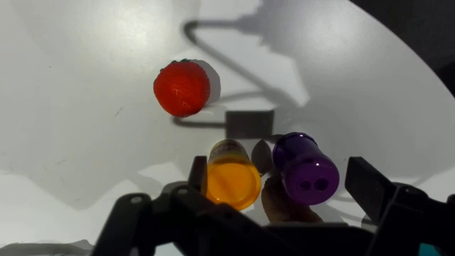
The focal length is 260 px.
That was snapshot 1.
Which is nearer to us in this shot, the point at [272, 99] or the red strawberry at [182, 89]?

the red strawberry at [182, 89]

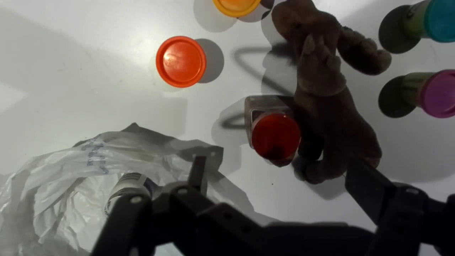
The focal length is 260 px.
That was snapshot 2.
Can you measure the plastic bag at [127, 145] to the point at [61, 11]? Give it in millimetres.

176mm

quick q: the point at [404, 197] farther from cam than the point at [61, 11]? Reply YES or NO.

NO

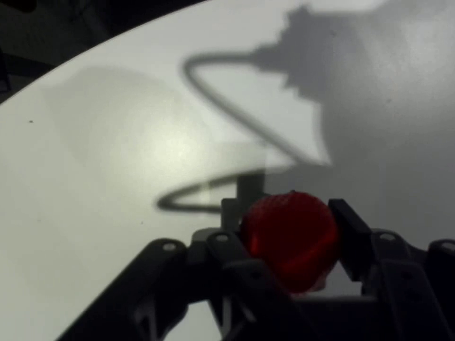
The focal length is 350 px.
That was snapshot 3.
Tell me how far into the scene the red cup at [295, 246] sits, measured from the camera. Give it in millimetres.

135mm

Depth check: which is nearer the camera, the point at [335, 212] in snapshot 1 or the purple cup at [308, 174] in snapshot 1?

the purple cup at [308, 174] in snapshot 1

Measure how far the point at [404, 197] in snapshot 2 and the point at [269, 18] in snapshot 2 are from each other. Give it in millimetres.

250mm

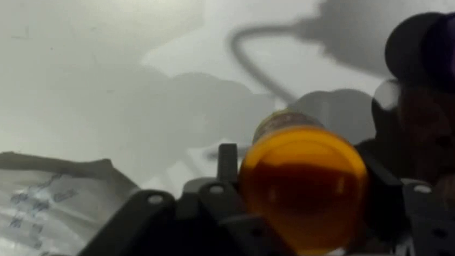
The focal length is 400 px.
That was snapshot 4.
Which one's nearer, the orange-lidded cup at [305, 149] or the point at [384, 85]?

the orange-lidded cup at [305, 149]

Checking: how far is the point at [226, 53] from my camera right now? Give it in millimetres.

269mm

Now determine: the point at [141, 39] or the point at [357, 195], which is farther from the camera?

the point at [141, 39]

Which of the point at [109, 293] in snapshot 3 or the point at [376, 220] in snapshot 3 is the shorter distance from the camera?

the point at [109, 293] in snapshot 3

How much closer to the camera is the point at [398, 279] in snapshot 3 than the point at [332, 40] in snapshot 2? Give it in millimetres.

150mm

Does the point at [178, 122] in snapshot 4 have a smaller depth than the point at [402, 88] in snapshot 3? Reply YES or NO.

NO

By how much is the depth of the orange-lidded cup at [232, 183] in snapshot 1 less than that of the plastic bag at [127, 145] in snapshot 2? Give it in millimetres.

72mm

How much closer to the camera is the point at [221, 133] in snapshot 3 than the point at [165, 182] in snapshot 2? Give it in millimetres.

81mm

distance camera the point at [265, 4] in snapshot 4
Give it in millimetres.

256mm

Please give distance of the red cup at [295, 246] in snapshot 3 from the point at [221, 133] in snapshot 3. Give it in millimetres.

94mm

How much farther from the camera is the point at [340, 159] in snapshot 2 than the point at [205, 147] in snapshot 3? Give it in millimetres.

62mm

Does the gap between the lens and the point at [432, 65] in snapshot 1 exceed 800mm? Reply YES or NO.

YES

